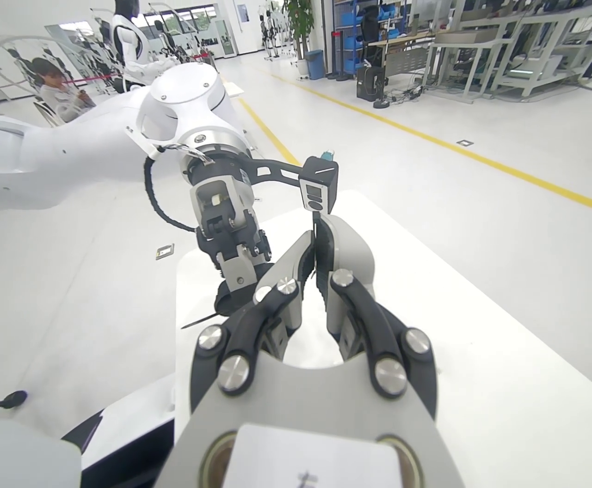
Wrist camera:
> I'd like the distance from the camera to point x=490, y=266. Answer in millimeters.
1168 millimetres
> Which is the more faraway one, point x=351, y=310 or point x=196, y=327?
point x=196, y=327
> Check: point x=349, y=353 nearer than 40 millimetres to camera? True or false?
false
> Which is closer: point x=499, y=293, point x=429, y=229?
point x=499, y=293
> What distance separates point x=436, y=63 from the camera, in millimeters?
3421 millimetres
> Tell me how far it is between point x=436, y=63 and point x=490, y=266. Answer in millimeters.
3860 millimetres
